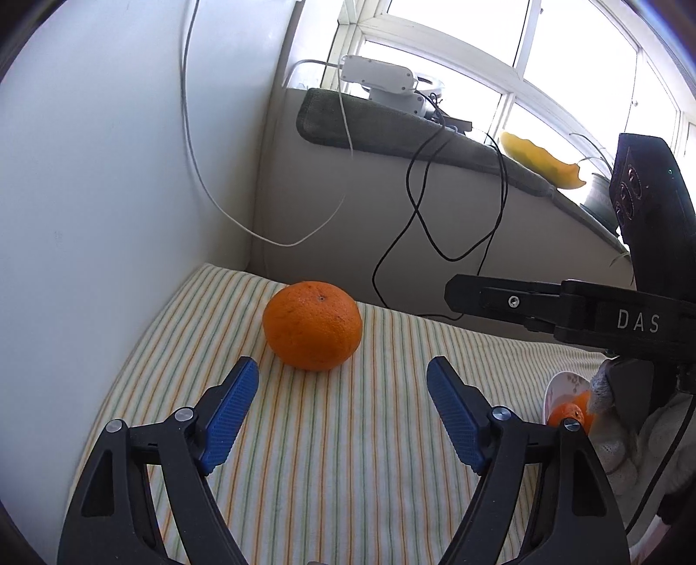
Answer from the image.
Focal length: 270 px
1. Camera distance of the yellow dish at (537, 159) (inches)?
It's roughly 13.3 in from the lens.
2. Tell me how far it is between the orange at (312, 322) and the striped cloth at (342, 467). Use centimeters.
I'd say 9.8 cm.
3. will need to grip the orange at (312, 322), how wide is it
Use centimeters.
Probably around 6.8 cm.
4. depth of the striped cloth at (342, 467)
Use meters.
I'd say 0.144 m.
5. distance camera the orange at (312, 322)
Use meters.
About 0.170 m from the camera.
